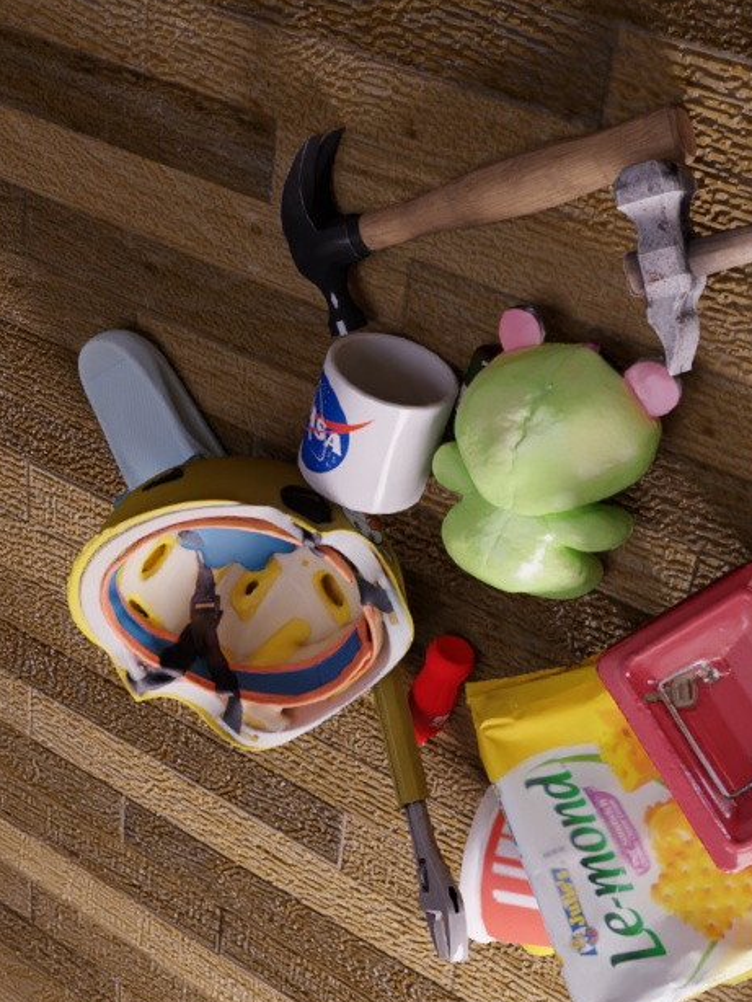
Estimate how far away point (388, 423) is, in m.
0.998
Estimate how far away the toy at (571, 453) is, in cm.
97.4
